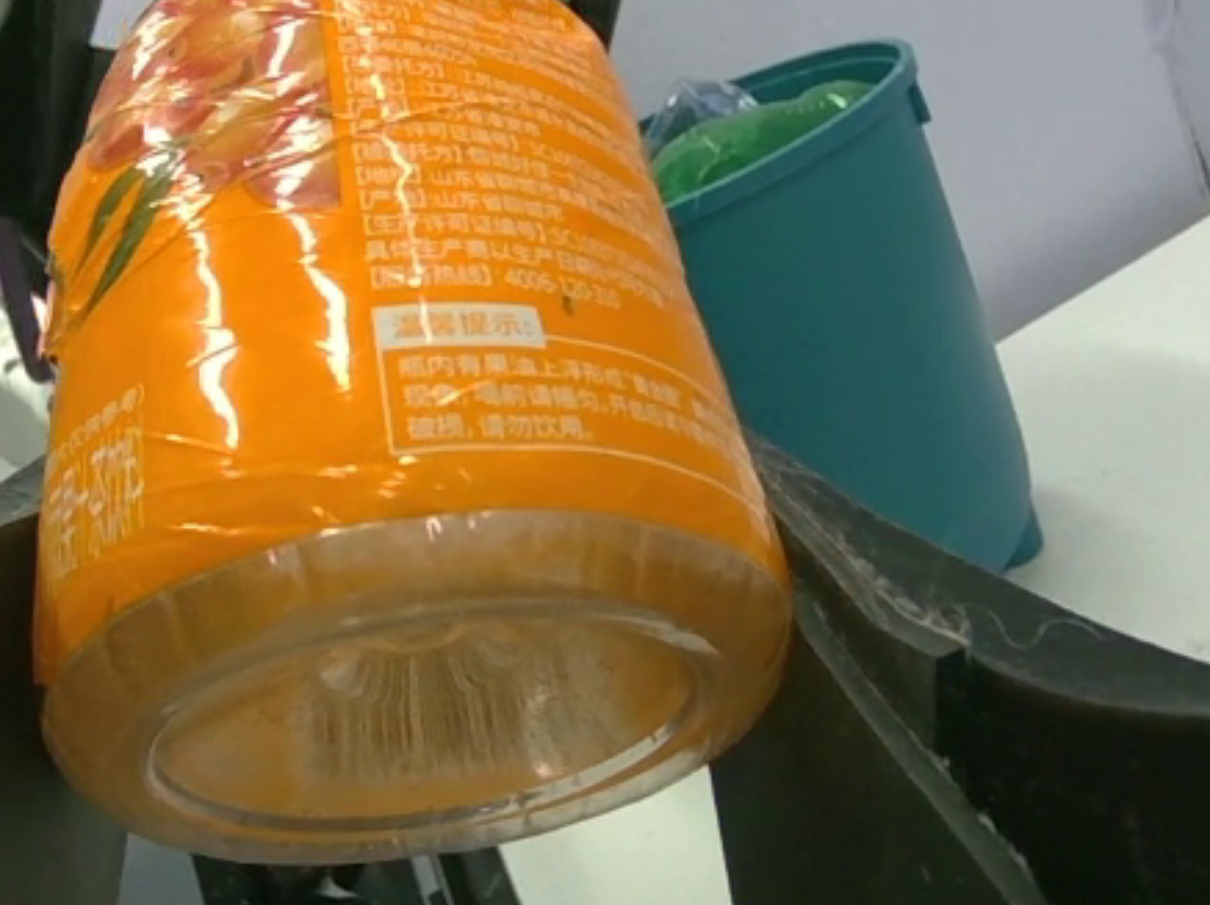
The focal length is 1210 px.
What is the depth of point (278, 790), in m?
0.10
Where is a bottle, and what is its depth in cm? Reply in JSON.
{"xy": [413, 613], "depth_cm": 8.0}
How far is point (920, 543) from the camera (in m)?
0.10
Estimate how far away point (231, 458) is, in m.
0.08
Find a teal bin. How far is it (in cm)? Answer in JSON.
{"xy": [829, 280], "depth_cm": 53.6}
